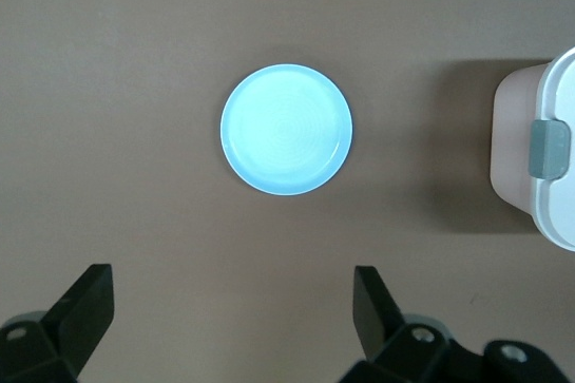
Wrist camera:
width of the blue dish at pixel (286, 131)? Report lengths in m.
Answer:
I'd put it at 0.189m.
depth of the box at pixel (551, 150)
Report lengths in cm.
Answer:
It's 44.3cm away.
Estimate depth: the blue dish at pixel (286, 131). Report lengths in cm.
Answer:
It's 59.1cm away.
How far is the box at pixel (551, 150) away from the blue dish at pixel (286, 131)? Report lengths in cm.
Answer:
Straight line: 31.7cm.
